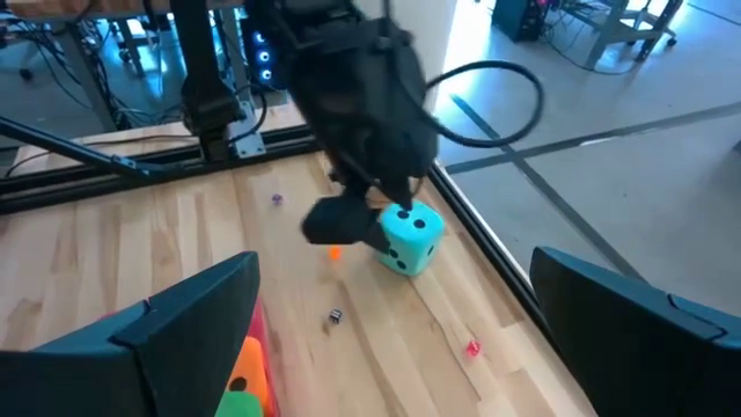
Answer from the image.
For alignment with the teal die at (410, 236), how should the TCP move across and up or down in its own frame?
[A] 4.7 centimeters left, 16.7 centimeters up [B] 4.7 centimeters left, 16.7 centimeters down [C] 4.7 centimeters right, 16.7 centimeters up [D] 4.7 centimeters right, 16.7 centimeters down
D
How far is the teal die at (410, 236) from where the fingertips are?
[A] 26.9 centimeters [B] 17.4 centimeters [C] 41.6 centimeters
C
